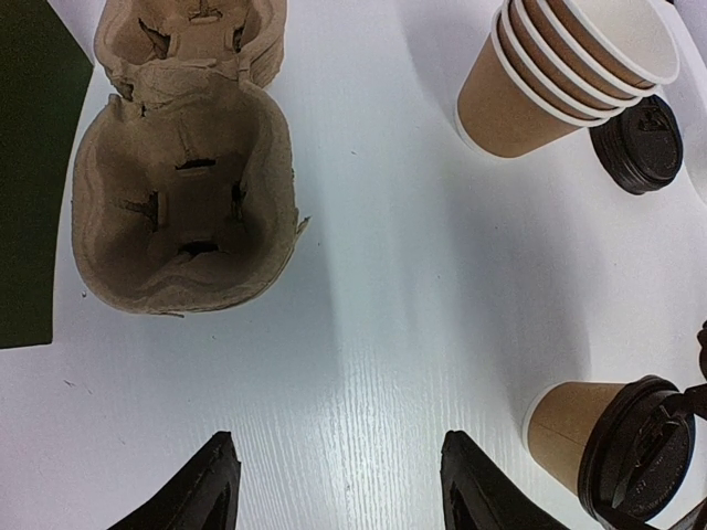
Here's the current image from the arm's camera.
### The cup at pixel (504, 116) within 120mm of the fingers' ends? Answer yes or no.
no

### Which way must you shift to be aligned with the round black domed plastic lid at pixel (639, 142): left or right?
Should be right.

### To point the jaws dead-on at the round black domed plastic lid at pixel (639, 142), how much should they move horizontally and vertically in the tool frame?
Go 24.1cm right and 7.4cm up.

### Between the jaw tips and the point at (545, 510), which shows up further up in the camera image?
The jaw tips are further up in the camera image.

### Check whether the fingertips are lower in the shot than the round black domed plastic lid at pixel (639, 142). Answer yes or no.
Yes.

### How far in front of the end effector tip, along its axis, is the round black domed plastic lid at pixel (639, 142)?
18.8cm forward.

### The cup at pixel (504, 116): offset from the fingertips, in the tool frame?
The gripper should go 9.3cm right, 7.9cm up and 14.9cm forward.

